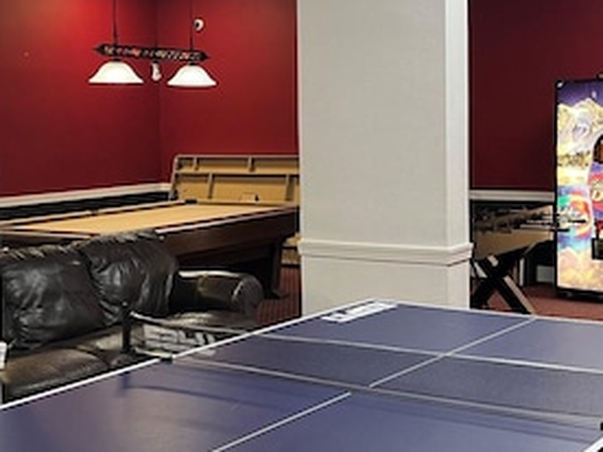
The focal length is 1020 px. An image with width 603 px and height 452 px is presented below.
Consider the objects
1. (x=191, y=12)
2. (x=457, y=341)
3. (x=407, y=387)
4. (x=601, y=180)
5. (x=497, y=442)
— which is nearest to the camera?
(x=497, y=442)

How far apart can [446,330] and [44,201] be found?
688 centimetres

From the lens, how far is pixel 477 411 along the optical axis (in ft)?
8.14

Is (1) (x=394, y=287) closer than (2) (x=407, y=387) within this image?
No

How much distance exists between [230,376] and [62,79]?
24.8ft

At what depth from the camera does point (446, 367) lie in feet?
9.74

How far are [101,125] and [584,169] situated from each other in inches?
192

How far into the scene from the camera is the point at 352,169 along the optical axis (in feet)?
17.9

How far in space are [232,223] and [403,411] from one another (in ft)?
17.5

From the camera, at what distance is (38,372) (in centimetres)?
455

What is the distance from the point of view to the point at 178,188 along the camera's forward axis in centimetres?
1104

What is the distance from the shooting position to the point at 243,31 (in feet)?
34.7

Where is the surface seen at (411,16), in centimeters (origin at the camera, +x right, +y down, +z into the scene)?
(56, -107, 519)

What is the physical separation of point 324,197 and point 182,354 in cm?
256

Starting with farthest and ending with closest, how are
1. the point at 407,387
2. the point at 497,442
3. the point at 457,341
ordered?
1. the point at 457,341
2. the point at 407,387
3. the point at 497,442

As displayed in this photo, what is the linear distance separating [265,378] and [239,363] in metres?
0.20

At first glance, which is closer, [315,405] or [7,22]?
[315,405]

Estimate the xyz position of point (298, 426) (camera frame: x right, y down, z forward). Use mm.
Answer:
(-9, 461, 2384)

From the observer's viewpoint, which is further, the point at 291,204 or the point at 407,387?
the point at 291,204

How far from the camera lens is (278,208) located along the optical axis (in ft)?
28.2

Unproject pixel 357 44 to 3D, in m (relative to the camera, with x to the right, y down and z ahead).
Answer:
(0.29, -0.96, 5.37)

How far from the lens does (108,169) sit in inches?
418

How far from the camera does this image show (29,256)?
5.28m
